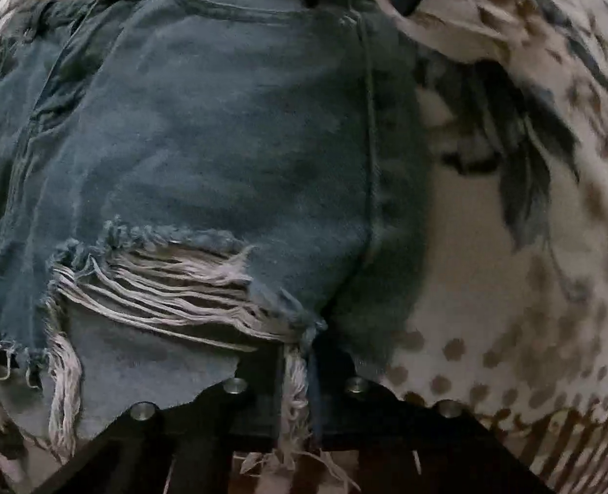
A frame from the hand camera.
Taking 10 inches as the threshold, is the point at column 177, row 329 beyond it from the camera? Answer: nope
Which is closest to the camera between the point at column 86, row 217 and the point at column 517, row 372? Answer: the point at column 517, row 372
How far is the point at column 288, row 320 from where the picture was taken? Answer: 4.0 inches
Which is farther out, the point at column 120, row 368 or the point at column 512, row 376? Answer: the point at column 120, row 368
distance from camera to the point at column 238, row 267? Answer: 4.1 inches
